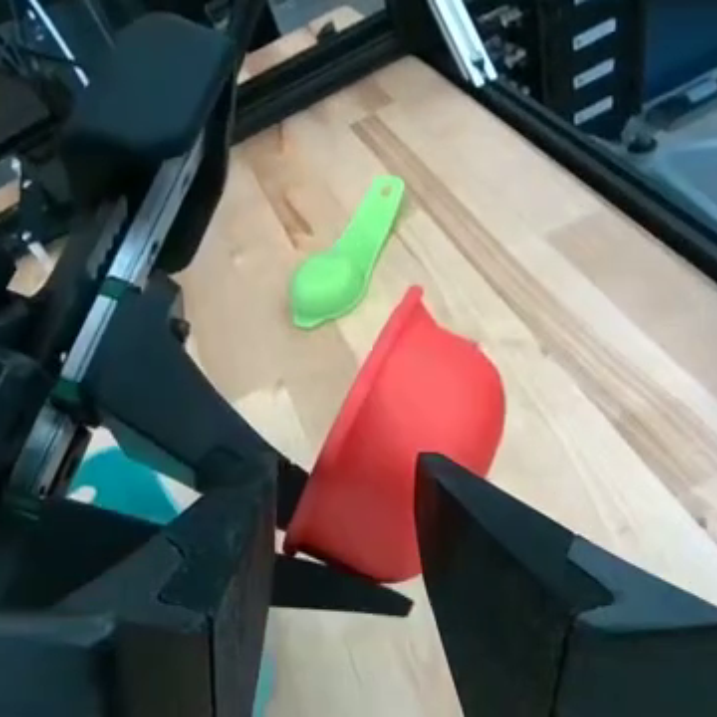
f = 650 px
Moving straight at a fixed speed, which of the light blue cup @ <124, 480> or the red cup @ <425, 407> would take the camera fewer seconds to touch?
the red cup
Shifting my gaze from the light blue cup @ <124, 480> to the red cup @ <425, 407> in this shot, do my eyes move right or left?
right
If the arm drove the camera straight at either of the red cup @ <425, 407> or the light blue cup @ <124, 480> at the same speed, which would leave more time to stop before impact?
the light blue cup
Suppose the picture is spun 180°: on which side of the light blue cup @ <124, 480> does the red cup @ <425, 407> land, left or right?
left
